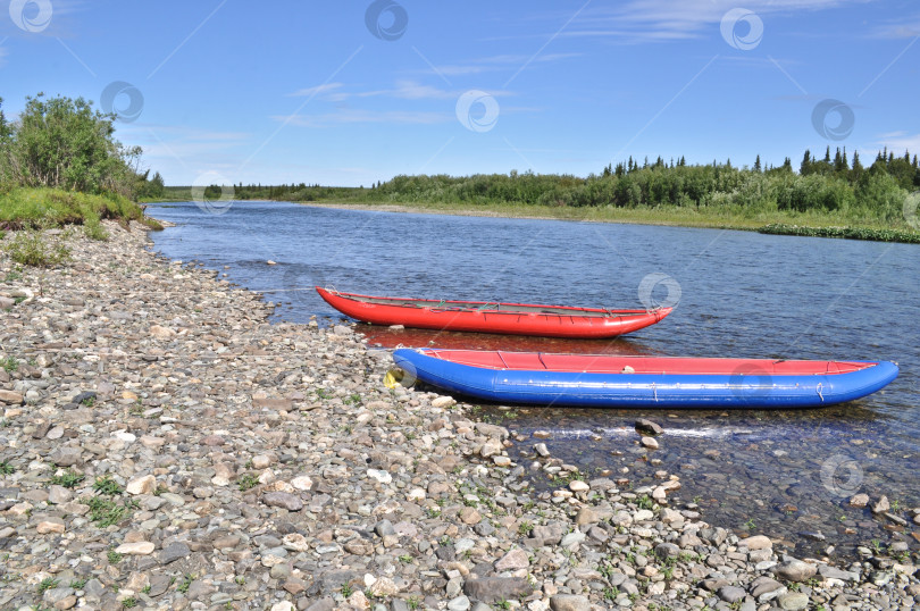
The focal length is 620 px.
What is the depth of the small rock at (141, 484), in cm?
745.9
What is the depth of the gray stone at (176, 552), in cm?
639.1
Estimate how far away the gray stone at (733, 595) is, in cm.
687.1
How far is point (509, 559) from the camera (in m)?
7.008
